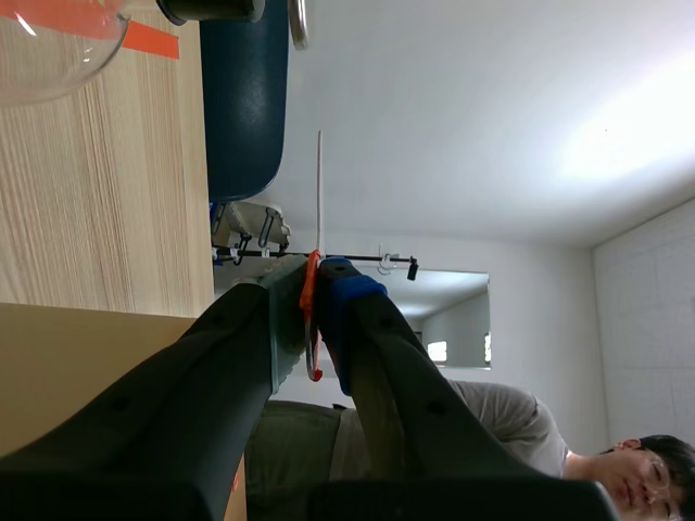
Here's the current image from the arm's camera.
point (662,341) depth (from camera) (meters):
1.98
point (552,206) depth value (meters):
2.06
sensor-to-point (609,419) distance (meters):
2.31
